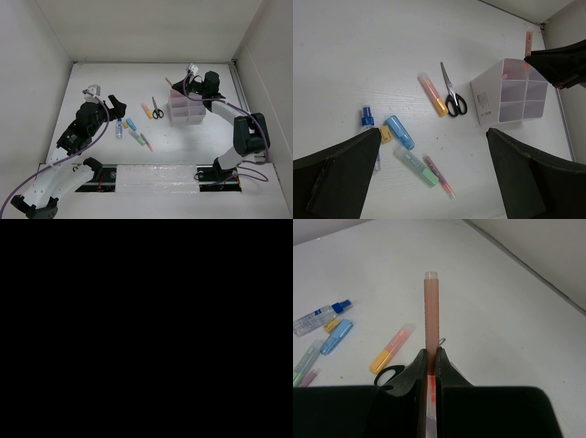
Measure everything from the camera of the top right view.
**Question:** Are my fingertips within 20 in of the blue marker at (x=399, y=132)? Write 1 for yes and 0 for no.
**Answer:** 1

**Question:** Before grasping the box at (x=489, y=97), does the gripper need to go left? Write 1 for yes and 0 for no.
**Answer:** 0

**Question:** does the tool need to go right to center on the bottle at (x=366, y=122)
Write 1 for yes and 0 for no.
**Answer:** 0

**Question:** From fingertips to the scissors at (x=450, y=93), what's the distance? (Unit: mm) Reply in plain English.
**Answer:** Straight-line range from the fingertips to the scissors at (x=450, y=93): 338 mm.

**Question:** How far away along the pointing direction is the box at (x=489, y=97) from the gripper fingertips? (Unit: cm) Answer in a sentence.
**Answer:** Along the gripper's pointing direction, the box at (x=489, y=97) lies ahead of the fingertips by 23.4 cm.

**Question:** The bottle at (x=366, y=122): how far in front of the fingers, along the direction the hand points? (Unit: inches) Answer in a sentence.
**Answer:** The forward offset of the bottle at (x=366, y=122) from the gripper's fingertips along the approach axis is 4.7 in.

